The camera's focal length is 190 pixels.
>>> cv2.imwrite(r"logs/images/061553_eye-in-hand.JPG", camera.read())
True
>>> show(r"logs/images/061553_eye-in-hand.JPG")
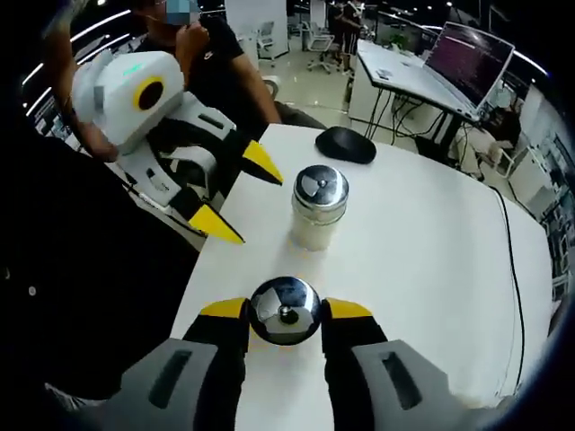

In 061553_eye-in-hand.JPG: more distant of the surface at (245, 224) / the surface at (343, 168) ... surface at (343, 168)
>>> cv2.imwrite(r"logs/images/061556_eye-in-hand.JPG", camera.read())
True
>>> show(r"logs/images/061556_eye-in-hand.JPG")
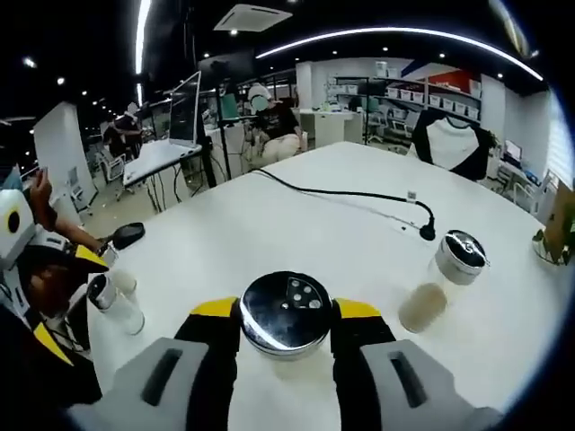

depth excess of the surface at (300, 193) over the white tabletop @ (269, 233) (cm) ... 12.4
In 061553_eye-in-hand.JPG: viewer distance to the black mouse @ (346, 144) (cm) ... 27.5
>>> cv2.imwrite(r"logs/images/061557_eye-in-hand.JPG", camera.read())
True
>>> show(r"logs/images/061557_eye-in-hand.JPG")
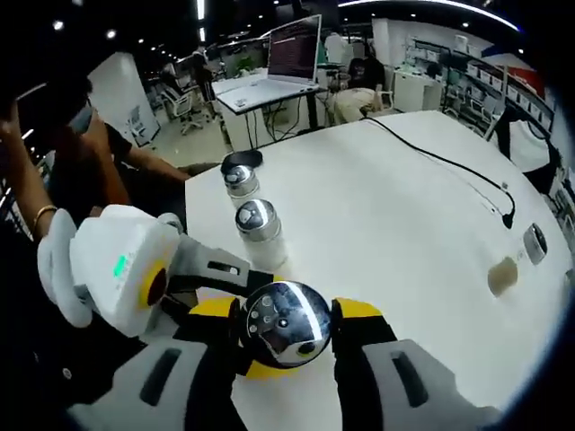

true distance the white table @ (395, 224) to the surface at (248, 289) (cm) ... 24.2
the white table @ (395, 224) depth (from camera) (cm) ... 26.3
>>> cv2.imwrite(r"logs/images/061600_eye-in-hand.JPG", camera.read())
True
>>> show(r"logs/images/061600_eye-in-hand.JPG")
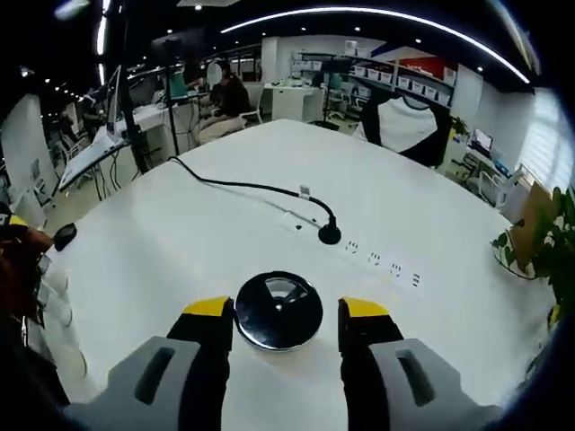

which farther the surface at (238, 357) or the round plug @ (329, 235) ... round plug @ (329, 235)
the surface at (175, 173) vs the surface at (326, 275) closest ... surface at (326, 275)
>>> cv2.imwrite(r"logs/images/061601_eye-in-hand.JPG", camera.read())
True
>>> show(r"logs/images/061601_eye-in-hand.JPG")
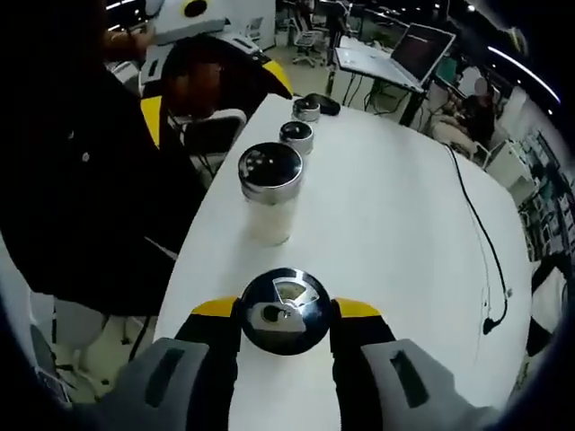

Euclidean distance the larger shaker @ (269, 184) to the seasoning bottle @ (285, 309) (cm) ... 8.8
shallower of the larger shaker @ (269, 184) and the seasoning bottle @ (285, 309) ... seasoning bottle
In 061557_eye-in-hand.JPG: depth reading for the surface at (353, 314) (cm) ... 8.3
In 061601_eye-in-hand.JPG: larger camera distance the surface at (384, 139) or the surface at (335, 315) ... surface at (384, 139)
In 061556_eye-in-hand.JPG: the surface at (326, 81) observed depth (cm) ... 462.1
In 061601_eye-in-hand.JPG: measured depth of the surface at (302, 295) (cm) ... 10.5
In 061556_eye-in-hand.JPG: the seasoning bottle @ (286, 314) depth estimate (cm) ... 9.6
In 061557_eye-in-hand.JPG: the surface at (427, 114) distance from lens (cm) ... 60.0
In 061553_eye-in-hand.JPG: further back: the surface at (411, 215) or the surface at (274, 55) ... surface at (274, 55)
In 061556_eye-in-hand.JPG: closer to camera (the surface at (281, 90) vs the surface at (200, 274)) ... surface at (200, 274)
